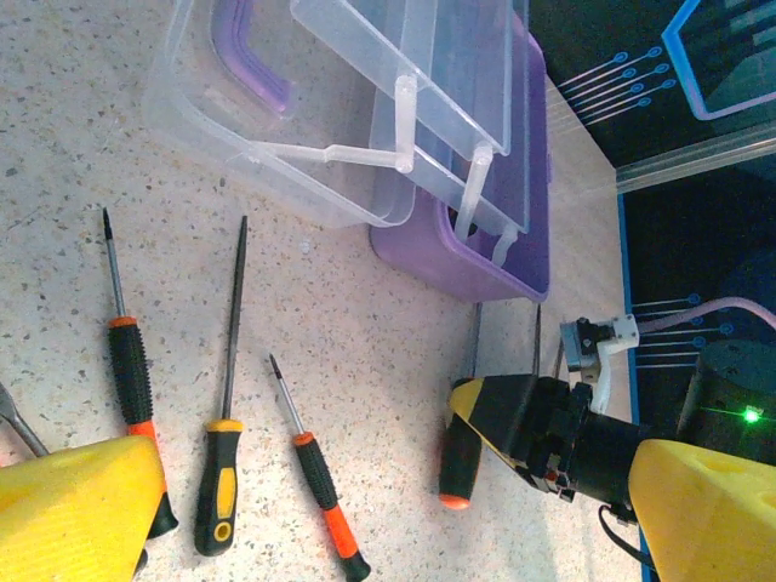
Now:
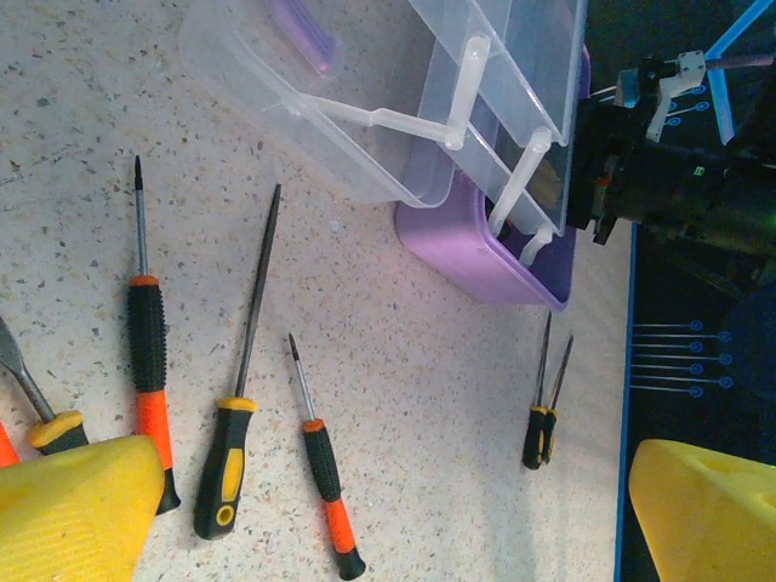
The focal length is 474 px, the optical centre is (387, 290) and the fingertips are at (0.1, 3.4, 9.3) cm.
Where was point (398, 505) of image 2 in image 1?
[400, 507]
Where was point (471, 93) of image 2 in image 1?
[409, 122]
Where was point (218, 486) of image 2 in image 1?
[213, 504]
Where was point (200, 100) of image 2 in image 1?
[160, 148]
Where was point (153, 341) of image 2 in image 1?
[136, 376]
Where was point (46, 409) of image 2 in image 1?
[41, 449]
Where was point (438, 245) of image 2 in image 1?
[411, 255]
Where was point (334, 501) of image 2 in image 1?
[331, 508]
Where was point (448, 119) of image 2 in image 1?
[395, 146]
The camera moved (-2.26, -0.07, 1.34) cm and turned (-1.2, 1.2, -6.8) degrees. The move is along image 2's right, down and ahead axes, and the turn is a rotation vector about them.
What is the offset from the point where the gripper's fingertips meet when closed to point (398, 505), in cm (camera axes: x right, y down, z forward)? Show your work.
Same point in image 1: (400, 507)
Lens distortion: small
Without the rotation = (400, 507) rotated by (1.2, -1.2, 6.8) degrees = (365, 495)
Parallax in x = 365 - 398 = -33 px
Pixels from centre = 365 - 387 = -22 px
Depth = (focal length * move right - pixels from centre * move ahead) / parallax = (474 * (-2.26) - (-22) * 1.34) / (-33) = (-1071.24 - (-29.48)) / (-33) = -1041.76 / (-33) = 31.6 cm
Right of the camera = (x - centre x) * depth / focal length = (398 - 387) * 31.6 / 474 = 0.7 cm
Down from the camera = (y - centre y) * depth / focal length = (505 - 290) * 31.6 / 474 = 14.3 cm
Offset = (right, down, depth) - fingertips = (0.7, 14.3, 31.6) - (0.1, 3.4, 9.3) = (0.6, 10.9, 22.3) cm
Between the fingers? no
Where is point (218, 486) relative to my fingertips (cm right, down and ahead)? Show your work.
Same point in image 1: (213, 504)
Lens distortion: small
Without the rotation = (213, 504) rotated by (1.2, -1.2, 6.8) degrees = (180, 471)
Parallax in x = 180 - 218 = -38 px
Pixels from centre = 180 - 387 = -207 px
Depth = (focal length * move right - pixels from centre * move ahead) / parallax = (474 * (-2.26) - (-207) * 1.34) / (-38) = (-1071.24 - (-277.38)) / (-38) = -793.86 / (-38) = 20.9 cm
Right of the camera = (x - centre x) * depth / focal length = (218 - 387) * 20.9 / 474 = -7.5 cm
Down from the camera = (y - centre y) * depth / focal length = (486 - 290) * 20.9 / 474 = 8.6 cm
Offset = (right, down, depth) - fingertips = (-7.5, 8.6, 20.9) - (0.1, 3.4, 9.3) = (-7.6, 5.2, 11.6) cm
Between the fingers? no
